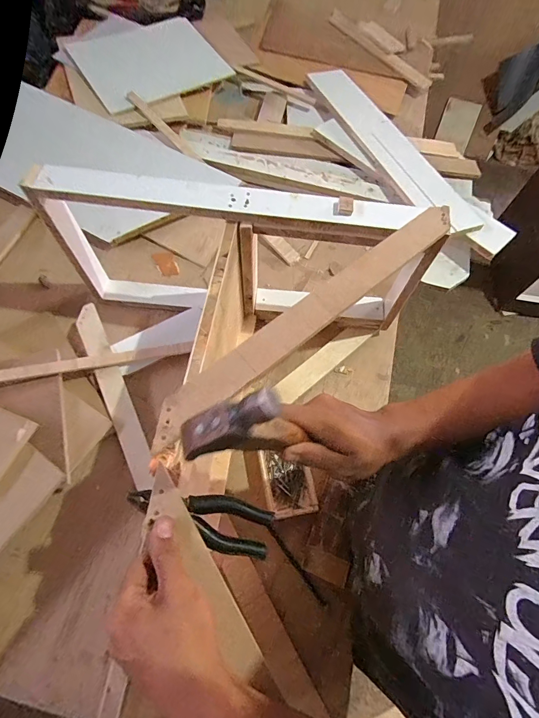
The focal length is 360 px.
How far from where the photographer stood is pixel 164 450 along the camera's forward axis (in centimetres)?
36.7

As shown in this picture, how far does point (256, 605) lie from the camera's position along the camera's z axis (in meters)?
0.537

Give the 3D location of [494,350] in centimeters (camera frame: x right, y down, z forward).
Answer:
(94.9, -3.7, 152.7)

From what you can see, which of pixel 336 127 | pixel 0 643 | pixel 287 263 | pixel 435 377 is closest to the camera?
pixel 0 643

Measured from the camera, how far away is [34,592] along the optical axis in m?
0.531

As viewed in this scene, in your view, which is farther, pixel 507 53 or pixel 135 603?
pixel 507 53

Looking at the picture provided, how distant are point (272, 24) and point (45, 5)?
0.689 m

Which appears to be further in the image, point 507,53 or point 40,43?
point 507,53

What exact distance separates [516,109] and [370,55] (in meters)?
1.216

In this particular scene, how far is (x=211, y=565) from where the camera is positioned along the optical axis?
31.6 cm

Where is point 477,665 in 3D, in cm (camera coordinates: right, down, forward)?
(13.6, 20.1, 23.7)

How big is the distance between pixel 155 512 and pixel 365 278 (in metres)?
0.344

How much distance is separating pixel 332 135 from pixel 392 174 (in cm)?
20.8

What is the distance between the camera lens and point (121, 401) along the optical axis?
64.4 cm

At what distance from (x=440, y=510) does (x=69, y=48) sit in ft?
5.168

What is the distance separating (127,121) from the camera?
891mm

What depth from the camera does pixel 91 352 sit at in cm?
65.8

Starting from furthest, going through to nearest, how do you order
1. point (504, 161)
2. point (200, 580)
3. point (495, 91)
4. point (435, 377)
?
point (504, 161) → point (495, 91) → point (435, 377) → point (200, 580)

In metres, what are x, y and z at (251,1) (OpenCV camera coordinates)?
(-0.060, -1.204, 1.219)

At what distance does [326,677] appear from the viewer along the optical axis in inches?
19.96

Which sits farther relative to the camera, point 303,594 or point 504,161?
point 504,161

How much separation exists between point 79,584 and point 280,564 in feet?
0.994

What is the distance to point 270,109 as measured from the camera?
0.988m
